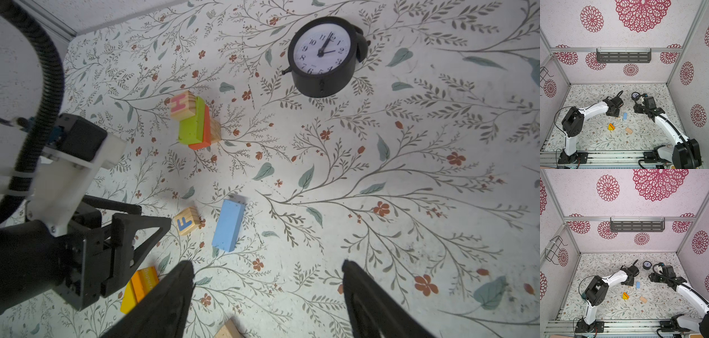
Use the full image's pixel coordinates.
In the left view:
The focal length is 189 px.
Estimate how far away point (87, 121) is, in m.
0.163
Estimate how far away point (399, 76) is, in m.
0.240
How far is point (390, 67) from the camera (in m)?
0.245
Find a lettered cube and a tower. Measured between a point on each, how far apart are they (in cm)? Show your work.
Lettered cube: at (187, 221), depth: about 27.8 cm
Tower: at (195, 122), depth: about 25.4 cm
Gap across the image: about 13.2 cm
Depth gap = 27.8 - 25.4 = 2.4 cm
Straight-line distance = sqrt(gap across the image^2 + depth gap^2) = sqrt(13.2^2 + 2.4^2) = 13.4 cm
